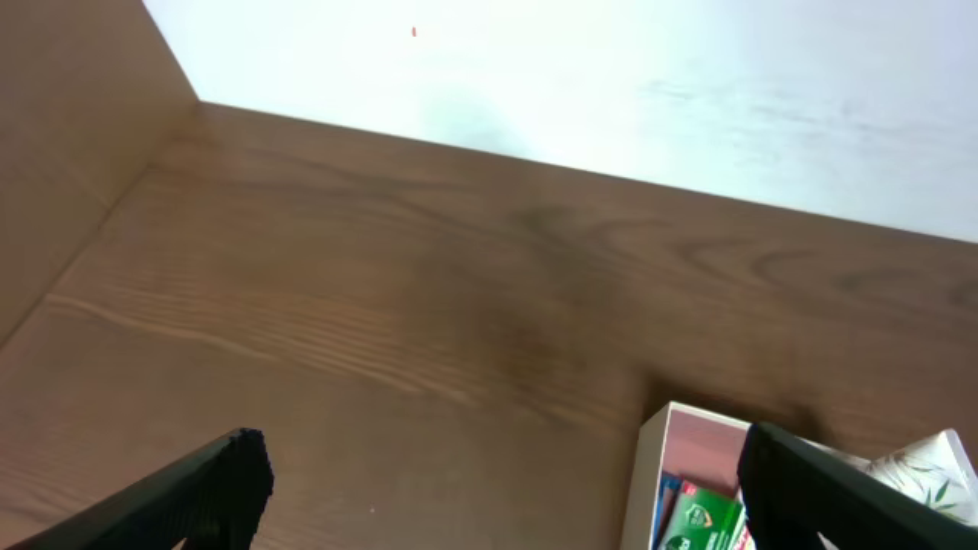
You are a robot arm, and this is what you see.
**How distant is the green-labelled packet @ (705, 520) from the gripper fingertips? A rough figure will do. Don't use digits.**
forty-two centimetres

